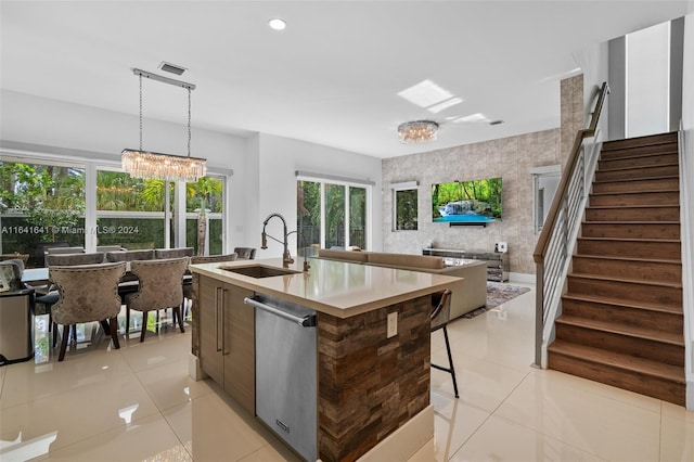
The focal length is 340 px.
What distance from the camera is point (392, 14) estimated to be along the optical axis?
2.90 m

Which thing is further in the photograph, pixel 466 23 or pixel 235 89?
pixel 235 89

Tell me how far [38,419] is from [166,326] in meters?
1.92

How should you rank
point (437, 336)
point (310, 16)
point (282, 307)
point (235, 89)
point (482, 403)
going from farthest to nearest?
1. point (235, 89)
2. point (437, 336)
3. point (310, 16)
4. point (482, 403)
5. point (282, 307)

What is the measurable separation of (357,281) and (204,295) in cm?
131

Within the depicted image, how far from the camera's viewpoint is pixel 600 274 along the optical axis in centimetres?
327

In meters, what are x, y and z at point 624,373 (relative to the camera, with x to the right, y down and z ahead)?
(2.02, 1.04, 2.45)

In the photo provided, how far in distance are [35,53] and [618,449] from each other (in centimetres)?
586

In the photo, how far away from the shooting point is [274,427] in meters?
1.82

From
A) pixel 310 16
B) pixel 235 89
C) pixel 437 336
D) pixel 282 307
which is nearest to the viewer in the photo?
pixel 282 307

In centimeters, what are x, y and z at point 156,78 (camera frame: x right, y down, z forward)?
(-230, -185, 407)

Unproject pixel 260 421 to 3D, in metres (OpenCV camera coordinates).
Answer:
(-0.50, 1.11, 1.96)

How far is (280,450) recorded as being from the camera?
1.83m

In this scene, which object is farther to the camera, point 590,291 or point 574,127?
point 574,127

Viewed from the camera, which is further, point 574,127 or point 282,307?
point 574,127

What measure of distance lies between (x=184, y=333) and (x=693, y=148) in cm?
515

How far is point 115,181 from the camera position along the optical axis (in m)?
5.37

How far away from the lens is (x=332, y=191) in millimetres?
8266

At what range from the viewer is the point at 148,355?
3156mm

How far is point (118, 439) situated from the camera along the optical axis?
6.32 feet

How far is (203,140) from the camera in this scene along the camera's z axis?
6180 mm

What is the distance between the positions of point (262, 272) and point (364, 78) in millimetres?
2788

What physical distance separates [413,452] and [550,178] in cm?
627
